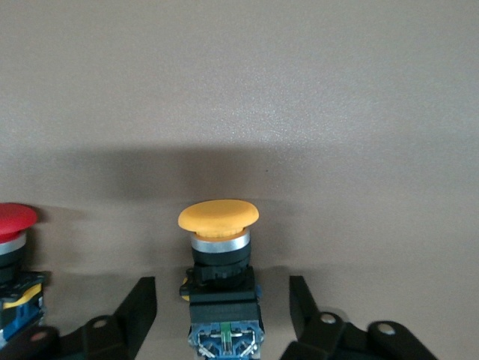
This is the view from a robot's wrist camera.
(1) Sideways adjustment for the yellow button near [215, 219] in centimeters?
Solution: Left by 0.2 cm
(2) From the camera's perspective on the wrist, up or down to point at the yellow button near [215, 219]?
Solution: Up
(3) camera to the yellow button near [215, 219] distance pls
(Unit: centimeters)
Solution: About 14.0 cm
